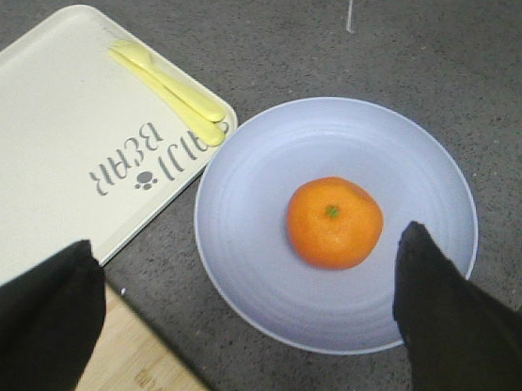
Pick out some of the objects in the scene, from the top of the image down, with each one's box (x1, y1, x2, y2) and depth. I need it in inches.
yellow plastic fork: [111, 39, 226, 122], 18.9 in
light blue plate: [195, 98, 478, 354], 16.0 in
orange fruit: [287, 177, 384, 270], 13.1 in

